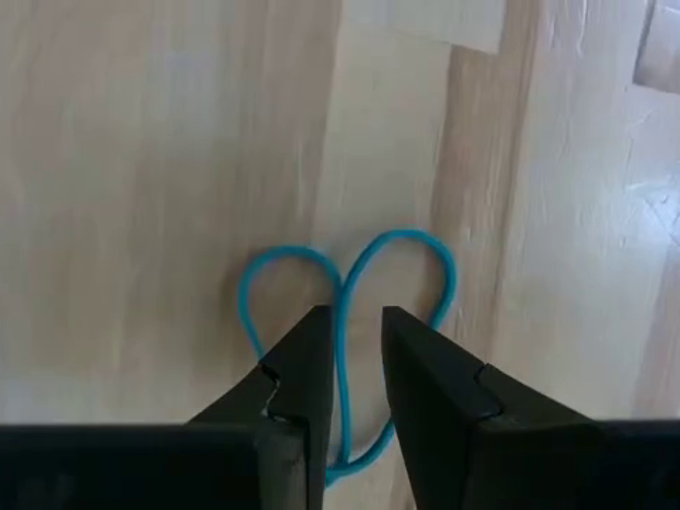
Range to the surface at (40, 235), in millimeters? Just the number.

103

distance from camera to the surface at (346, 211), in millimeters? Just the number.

120

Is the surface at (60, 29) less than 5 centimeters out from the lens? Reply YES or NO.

NO

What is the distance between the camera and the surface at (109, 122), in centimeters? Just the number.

10.3

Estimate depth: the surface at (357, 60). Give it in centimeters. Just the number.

11.5

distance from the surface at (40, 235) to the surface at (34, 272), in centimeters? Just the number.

0.9

